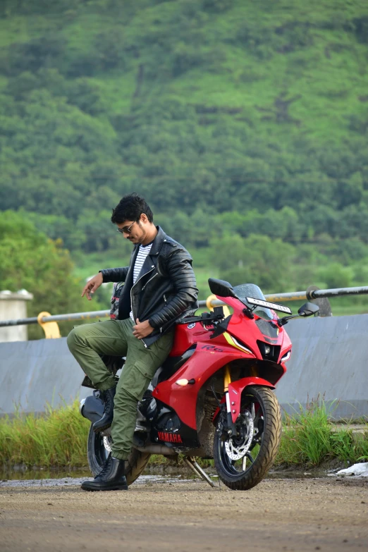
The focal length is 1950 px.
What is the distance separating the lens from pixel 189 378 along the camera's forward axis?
503 inches

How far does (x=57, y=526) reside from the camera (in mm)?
9359

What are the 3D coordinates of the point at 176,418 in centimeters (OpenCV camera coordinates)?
(-5, 95, 1308)

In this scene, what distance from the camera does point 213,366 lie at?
1248 centimetres

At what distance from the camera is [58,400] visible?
2122cm

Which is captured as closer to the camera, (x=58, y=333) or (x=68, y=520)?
(x=68, y=520)

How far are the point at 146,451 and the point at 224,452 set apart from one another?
3.78ft

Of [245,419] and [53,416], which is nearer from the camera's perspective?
[245,419]

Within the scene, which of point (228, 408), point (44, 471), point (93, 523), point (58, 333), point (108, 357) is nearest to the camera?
point (93, 523)

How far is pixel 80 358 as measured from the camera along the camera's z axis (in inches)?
558

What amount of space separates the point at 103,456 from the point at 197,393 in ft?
7.22

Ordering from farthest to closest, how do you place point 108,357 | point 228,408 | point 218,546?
point 108,357, point 228,408, point 218,546

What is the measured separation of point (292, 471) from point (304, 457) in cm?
14

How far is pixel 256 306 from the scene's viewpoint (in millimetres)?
12695

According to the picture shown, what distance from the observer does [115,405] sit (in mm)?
13492

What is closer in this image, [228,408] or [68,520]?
[68,520]

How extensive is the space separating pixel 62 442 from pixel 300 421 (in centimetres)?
378

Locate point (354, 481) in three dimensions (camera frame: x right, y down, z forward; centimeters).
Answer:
(113, 137, 1300)

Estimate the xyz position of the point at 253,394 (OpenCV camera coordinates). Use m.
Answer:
(0.44, 0.75, 12.29)

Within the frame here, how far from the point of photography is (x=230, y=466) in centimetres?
1245

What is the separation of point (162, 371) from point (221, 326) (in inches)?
50.8

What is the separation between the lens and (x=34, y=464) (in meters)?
19.0

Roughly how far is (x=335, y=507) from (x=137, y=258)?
4.25 metres
